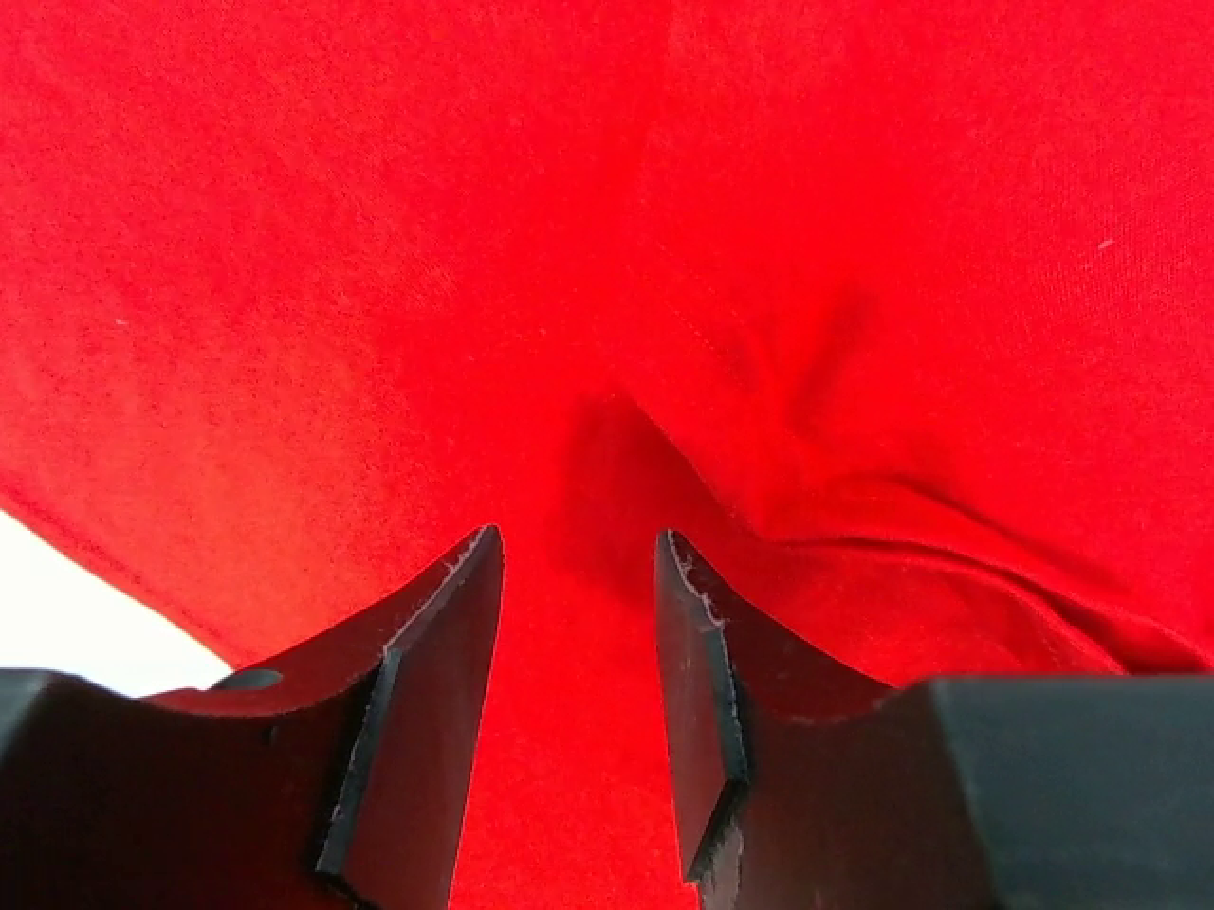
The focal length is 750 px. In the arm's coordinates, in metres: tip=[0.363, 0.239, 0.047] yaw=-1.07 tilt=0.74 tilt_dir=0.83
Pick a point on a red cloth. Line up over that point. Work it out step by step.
Red cloth: pixel (827, 289)
Where the gripper would land: (614, 514)
Error right in the picture ≈ 0.045 m
Error up in the picture ≈ 0.052 m
Picture right, in the arm's axes = (cos(yaw), sin(yaw)) = (cos(-1.07), sin(-1.07)) = (0.480, -0.877)
Picture up, in the arm's axes = (-sin(yaw), cos(yaw)) = (0.877, 0.480)
Move = error right · picture right + error up · picture up = 0.045 · (0.480, -0.877) + 0.052 · (0.877, 0.480) = (0.067, -0.015) m
Target = tip + move = (0.363, 0.239) + (0.067, -0.015) = (0.430, 0.224) m
Length of the move = √(0.067² + (-0.015)²) = 0.069 m
Lined up before the move (within 0.02 m)? 0.069 ≥ 0.02, so no
